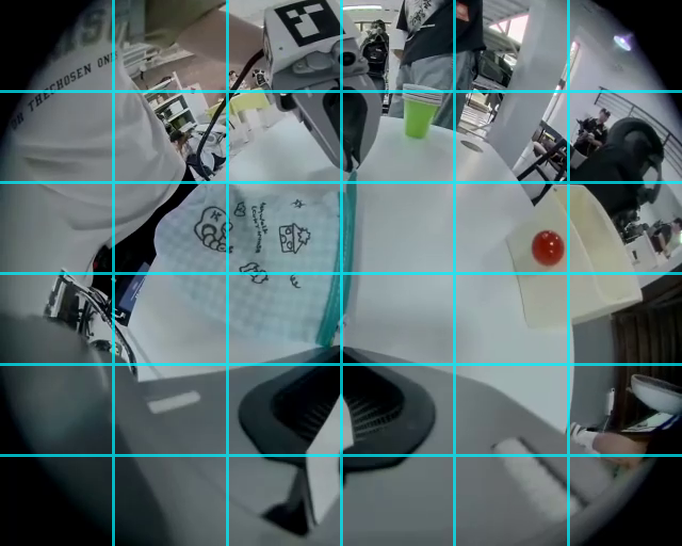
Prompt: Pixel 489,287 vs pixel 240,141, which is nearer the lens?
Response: Pixel 489,287.

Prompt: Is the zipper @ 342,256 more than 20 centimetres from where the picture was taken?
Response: Nope.

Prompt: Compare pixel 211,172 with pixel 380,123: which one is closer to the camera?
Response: Pixel 380,123.

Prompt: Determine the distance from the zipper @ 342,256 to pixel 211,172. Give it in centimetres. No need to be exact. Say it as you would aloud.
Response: Two hundred thirty-six centimetres.

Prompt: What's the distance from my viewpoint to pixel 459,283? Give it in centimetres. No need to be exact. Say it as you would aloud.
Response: Thirteen centimetres.

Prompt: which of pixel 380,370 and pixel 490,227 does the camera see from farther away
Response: Pixel 490,227.

